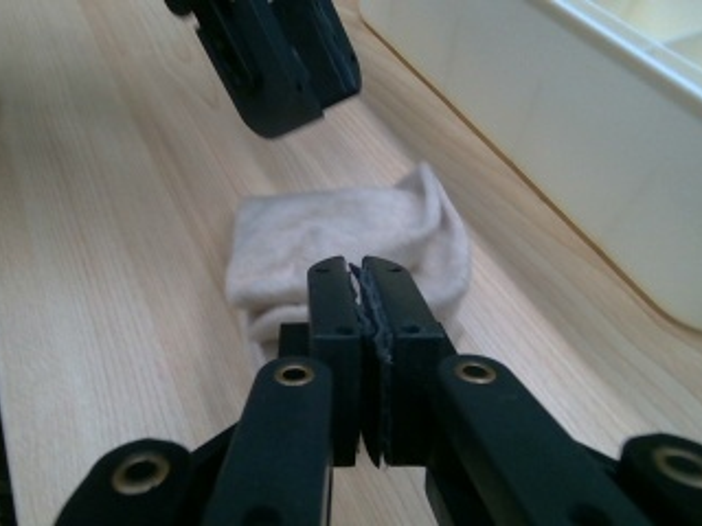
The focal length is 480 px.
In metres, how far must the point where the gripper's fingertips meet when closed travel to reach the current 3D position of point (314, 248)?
0.06

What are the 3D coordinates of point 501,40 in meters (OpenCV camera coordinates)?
(0.064, -0.095, 0.208)

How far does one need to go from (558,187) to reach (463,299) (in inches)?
2.74

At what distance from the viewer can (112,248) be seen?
0.635ft

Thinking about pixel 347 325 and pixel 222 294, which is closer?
pixel 347 325

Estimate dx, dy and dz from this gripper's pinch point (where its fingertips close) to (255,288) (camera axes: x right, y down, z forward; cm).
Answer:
(-3.3, 0.2, 5.3)

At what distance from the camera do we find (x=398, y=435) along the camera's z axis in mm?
70

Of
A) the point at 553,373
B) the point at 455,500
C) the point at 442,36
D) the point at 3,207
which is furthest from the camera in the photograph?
the point at 442,36

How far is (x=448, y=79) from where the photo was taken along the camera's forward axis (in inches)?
9.94

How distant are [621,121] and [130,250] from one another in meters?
0.19

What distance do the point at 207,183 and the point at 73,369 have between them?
3.92 inches

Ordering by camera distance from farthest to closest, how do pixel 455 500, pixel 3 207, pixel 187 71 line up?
pixel 187 71
pixel 3 207
pixel 455 500

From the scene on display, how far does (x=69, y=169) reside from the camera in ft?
0.71

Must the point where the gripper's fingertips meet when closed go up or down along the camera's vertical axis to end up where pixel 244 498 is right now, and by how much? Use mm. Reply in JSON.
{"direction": "down", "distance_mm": 16}

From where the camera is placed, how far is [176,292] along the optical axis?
184mm

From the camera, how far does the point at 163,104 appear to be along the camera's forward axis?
0.824 ft

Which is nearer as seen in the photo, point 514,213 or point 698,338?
point 698,338

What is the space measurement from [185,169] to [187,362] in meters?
0.10

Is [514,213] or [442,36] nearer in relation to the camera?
[514,213]

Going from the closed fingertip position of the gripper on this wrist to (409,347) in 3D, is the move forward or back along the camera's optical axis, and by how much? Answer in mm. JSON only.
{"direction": "back", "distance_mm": 46}

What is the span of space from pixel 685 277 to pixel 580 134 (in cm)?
6.4

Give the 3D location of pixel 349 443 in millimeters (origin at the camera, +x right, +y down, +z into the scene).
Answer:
(0, 27, 71)

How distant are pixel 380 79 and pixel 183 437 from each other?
0.708ft

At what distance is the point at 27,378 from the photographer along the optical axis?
15.9 centimetres

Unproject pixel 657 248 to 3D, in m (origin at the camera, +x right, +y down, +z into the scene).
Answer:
(0.111, -0.005, 0.182)

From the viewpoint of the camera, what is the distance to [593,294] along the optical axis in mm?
197

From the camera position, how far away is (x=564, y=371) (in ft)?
0.58
